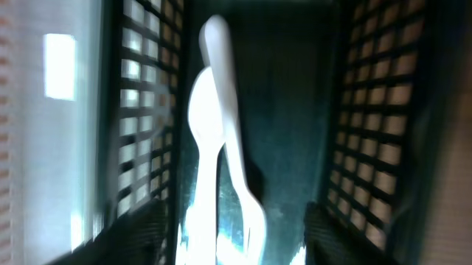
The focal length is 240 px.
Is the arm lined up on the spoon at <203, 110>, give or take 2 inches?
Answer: yes
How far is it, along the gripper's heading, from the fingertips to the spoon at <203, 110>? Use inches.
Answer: 3 inches
